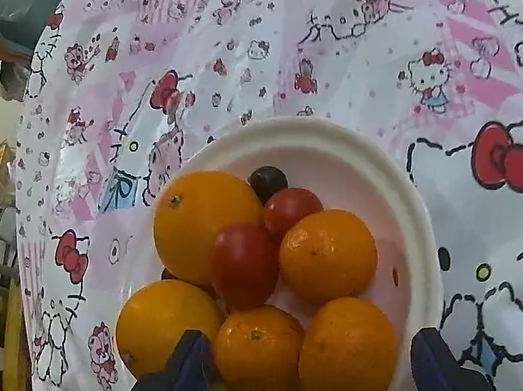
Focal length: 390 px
Looking at the oval white plate and the red tomato at (243,260), what sits nearer the lens is the red tomato.
A grasp on the red tomato at (243,260) requires a jaw opening of about 30 millimetres.
The oval white plate at (324,158) and the red tomato at (243,260) are 67 millimetres apart.
